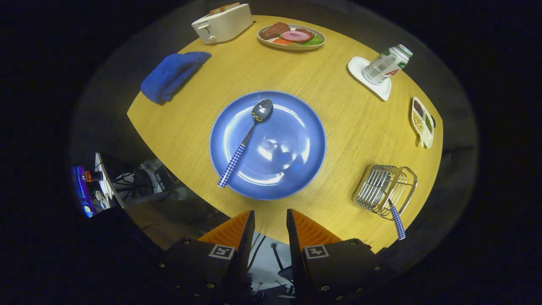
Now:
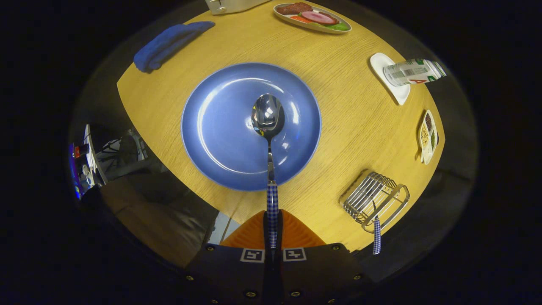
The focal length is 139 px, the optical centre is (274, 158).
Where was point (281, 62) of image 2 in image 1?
[276, 87]
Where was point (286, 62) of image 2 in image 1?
[279, 87]
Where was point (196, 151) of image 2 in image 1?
[223, 168]
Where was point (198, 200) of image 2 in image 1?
[222, 220]
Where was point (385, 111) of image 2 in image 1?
[373, 110]
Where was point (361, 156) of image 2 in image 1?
[361, 154]
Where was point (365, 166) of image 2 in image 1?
[368, 162]
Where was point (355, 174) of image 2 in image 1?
[360, 171]
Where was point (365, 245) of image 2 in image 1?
[392, 241]
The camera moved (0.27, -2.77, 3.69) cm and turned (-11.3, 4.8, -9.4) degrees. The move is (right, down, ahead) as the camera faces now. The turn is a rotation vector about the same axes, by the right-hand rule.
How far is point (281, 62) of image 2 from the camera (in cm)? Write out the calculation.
Match in image 1: (276, 87)
Lens distortion: too large to triangulate
Depth ~ 18.0 cm
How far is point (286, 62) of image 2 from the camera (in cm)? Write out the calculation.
Match in image 1: (279, 87)
Lens distortion: too large to triangulate
Depth ~ 18.1 cm
